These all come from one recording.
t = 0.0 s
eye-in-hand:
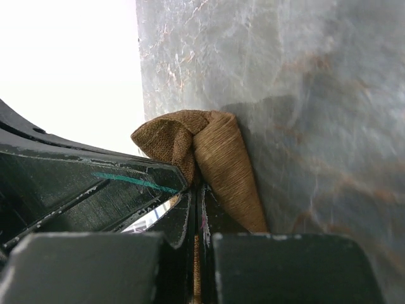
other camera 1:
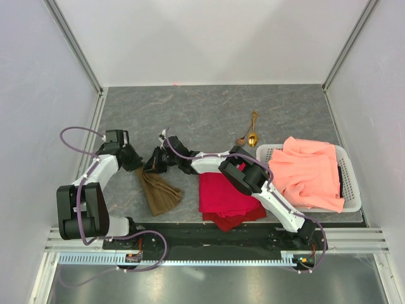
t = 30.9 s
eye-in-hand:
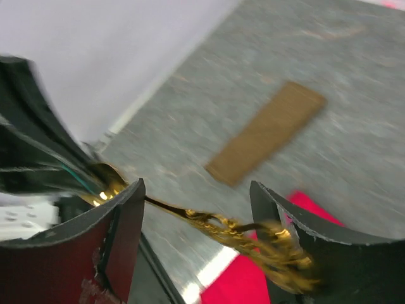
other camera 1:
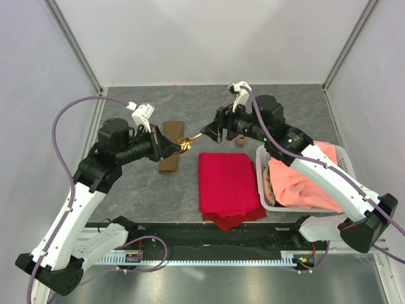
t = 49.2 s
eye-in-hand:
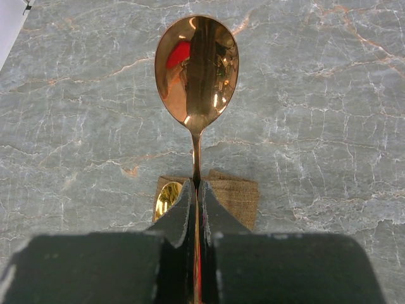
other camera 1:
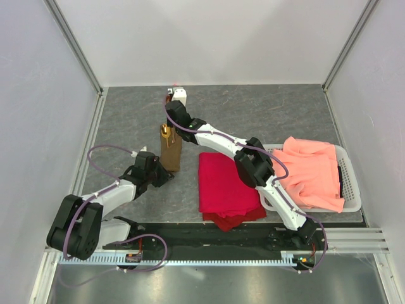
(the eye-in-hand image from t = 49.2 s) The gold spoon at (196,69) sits 12.5 cm from the camera.
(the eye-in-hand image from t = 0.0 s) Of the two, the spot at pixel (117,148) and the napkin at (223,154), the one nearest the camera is the napkin at (223,154).
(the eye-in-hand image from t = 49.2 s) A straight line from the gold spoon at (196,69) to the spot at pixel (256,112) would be 14.2 cm long.
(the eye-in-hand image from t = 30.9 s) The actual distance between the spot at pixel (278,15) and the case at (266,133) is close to 31.9 cm.
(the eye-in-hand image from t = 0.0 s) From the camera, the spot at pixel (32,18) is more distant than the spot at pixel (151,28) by 6.9 cm.
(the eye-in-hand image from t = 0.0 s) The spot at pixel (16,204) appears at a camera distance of 11.0 cm.
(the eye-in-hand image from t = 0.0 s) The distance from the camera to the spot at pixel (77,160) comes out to 11.0 cm.
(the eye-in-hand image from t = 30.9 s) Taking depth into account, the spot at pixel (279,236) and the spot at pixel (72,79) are 70.6 cm apart.
